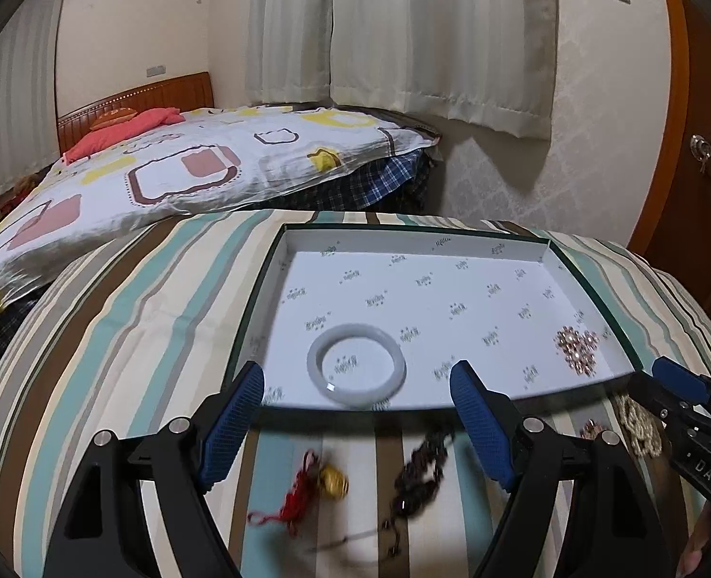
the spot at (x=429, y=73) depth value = 70.9 centimetres.
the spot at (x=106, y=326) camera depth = 21.9 centimetres.
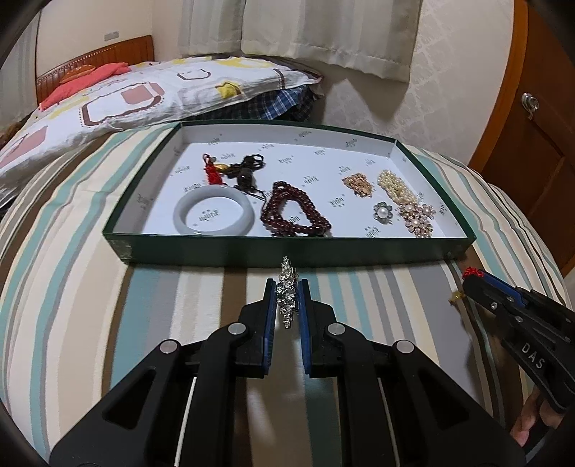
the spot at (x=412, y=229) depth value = 20.6 centimetres.
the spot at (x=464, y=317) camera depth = 14.3 centimetres.
